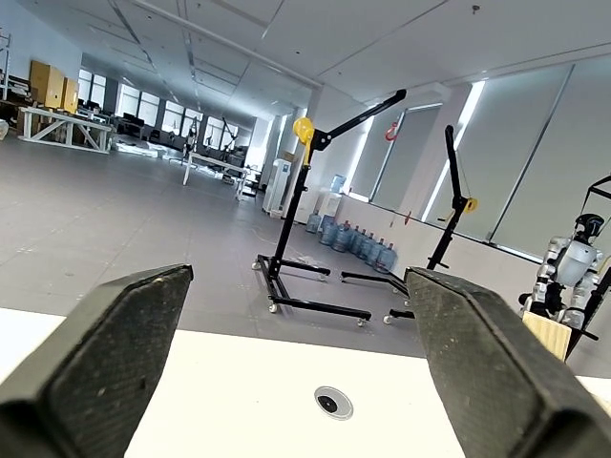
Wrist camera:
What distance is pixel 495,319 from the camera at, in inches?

2.4 in

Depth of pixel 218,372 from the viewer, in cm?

39.8 cm

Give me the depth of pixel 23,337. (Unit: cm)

34.5 cm

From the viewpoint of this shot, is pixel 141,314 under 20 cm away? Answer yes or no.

Yes

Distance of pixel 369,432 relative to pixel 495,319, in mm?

395 mm

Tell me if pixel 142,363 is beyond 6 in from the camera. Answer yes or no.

No

